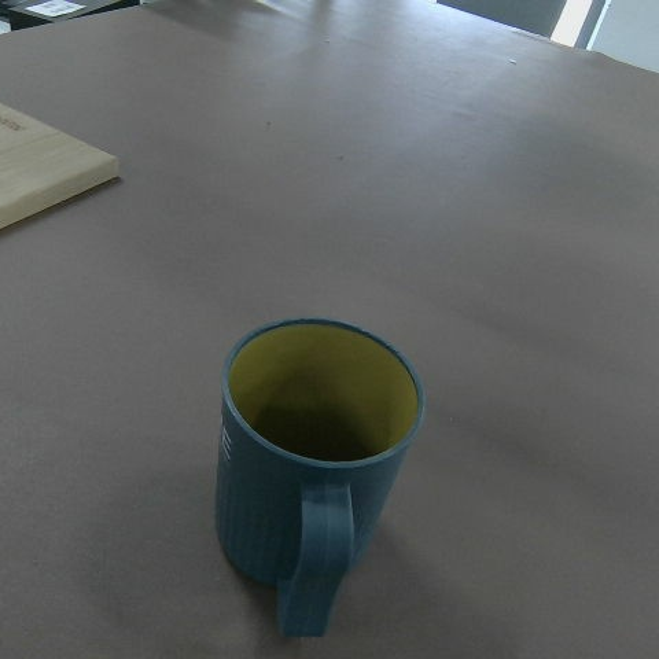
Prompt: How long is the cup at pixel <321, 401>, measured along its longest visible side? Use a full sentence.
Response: The object referred to as the cup at pixel <321, 401> is roughly 0.104m long.

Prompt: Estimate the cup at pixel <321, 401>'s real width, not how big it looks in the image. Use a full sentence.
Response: From the image, the width of the cup at pixel <321, 401> is estimated at 0.063m.

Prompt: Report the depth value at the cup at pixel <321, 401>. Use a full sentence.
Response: In this image, the depth of the cup at pixel <321, 401> is roughly 0.263m.

